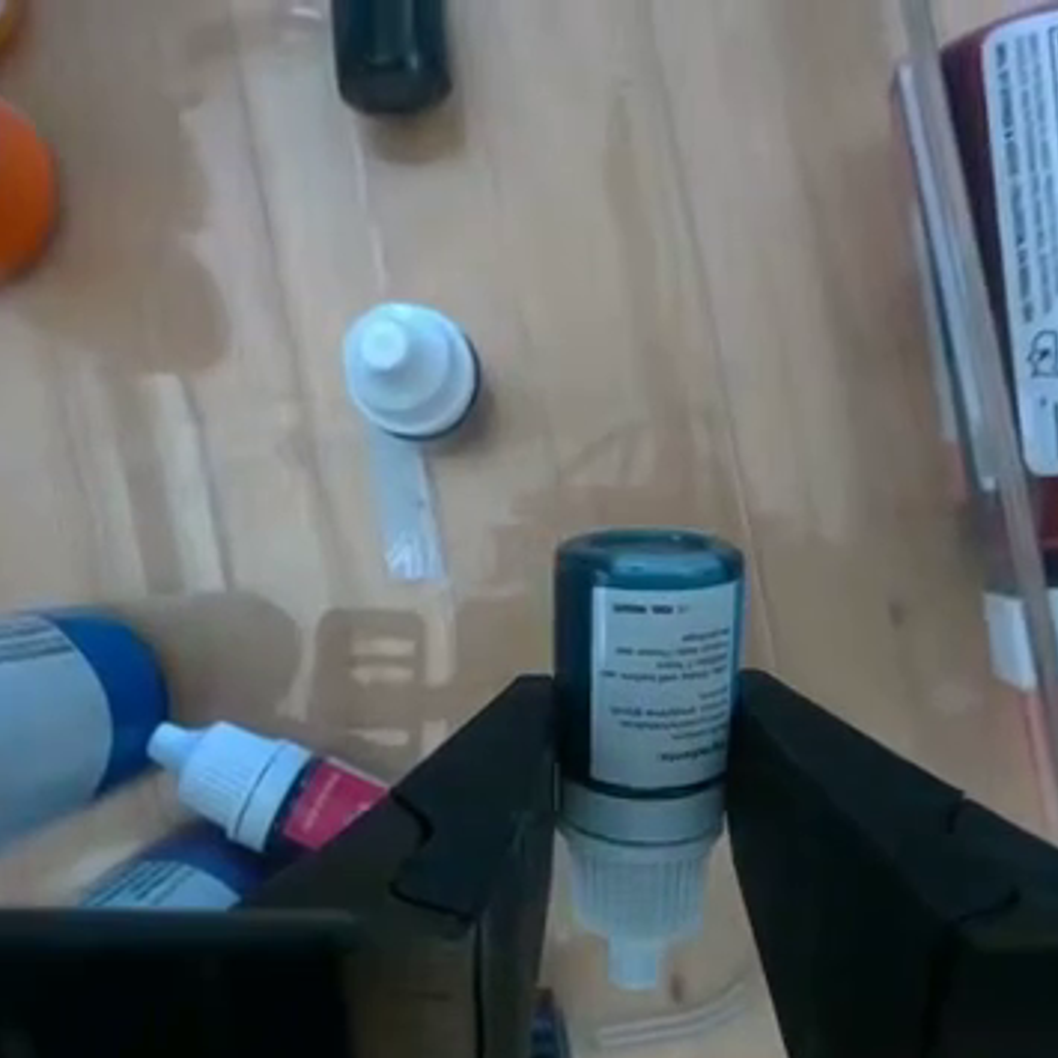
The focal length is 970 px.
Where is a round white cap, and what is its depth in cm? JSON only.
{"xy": [409, 359], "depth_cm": 13.8}
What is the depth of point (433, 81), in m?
0.163
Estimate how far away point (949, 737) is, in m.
0.168
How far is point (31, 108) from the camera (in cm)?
17.8
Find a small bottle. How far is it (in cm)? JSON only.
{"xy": [269, 791], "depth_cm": 15.5}
